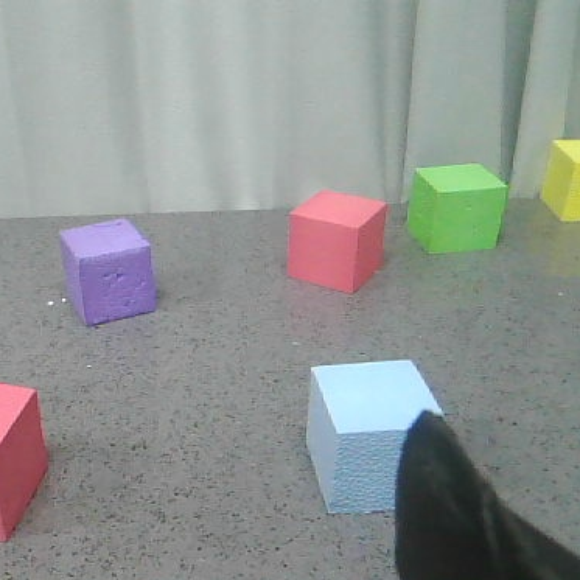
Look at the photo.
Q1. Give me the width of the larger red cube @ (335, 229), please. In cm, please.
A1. 8.2 centimetres

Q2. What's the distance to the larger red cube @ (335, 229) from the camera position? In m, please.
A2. 0.607 metres

